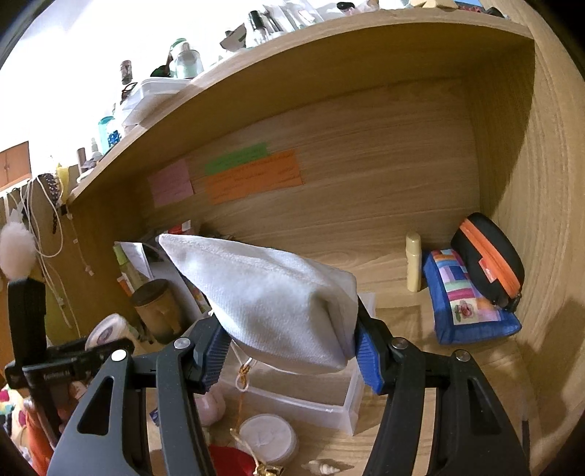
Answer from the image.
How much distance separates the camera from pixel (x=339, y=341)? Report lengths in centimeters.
The distance from the camera to pixel (x=339, y=341) is 8.5 centimeters.

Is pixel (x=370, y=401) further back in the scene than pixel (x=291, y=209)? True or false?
False

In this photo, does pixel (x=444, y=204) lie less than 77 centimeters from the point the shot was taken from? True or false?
True

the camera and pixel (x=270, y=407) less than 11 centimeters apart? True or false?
False

